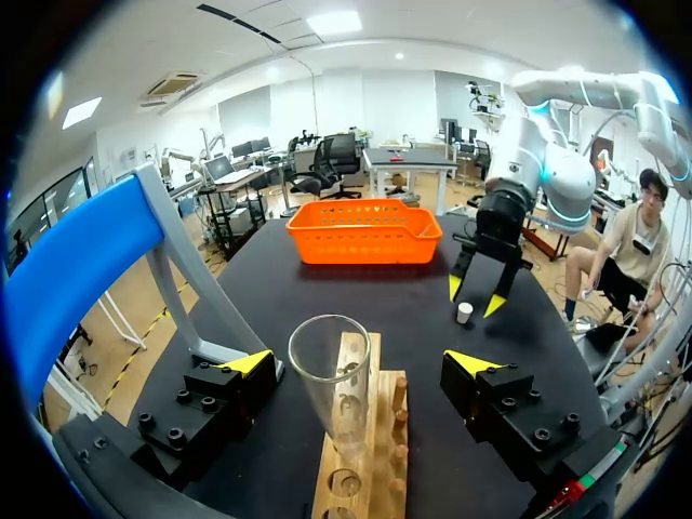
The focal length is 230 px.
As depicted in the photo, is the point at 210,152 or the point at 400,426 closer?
the point at 400,426

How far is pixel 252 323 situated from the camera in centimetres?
33.3

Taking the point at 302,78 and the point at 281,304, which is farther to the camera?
the point at 302,78

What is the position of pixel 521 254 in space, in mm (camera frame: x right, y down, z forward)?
(236, -23, 268)

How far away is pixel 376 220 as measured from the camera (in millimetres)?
525

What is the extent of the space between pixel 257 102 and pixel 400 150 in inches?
175.69

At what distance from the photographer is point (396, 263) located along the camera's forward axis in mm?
443

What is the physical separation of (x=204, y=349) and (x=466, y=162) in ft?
16.278

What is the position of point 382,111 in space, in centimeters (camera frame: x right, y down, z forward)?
(53.0, -337.6, 402.6)

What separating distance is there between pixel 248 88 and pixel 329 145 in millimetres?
3920

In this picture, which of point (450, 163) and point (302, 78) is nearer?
point (450, 163)

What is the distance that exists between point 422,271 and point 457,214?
2.130 metres

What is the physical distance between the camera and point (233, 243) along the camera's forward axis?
208.5 centimetres

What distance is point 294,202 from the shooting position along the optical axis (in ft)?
10.373

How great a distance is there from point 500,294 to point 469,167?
4800 mm

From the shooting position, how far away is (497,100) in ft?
4.677

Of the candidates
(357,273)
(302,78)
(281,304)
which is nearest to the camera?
(281,304)

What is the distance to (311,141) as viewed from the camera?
3952mm

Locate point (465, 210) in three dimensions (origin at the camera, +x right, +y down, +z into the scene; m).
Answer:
(1.213, -0.673, 2.314)

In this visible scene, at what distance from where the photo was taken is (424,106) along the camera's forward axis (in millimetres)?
3888

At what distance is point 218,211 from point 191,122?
3916 millimetres

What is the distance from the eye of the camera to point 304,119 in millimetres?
4329

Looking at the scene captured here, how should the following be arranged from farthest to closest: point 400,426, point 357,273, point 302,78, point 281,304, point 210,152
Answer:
1. point 302,78
2. point 210,152
3. point 357,273
4. point 281,304
5. point 400,426
